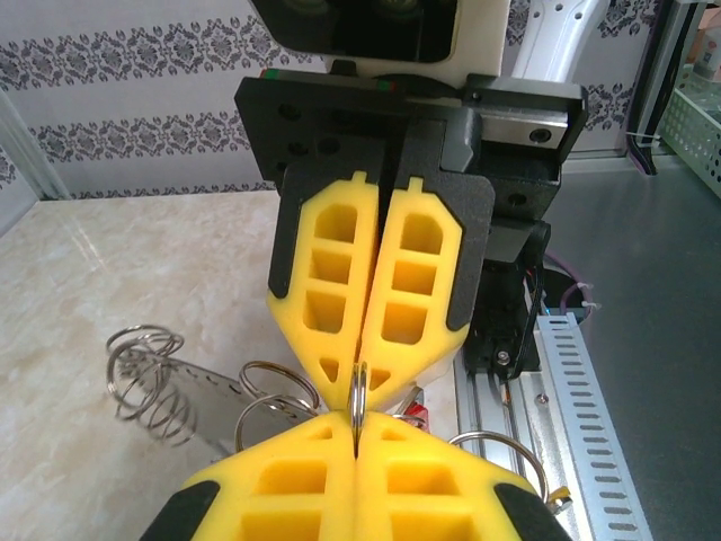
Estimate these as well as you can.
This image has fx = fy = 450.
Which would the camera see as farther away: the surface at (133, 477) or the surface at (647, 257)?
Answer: the surface at (647, 257)
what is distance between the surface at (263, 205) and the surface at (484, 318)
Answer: about 39.1 centimeters
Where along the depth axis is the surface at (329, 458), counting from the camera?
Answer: about 7.2 centimeters
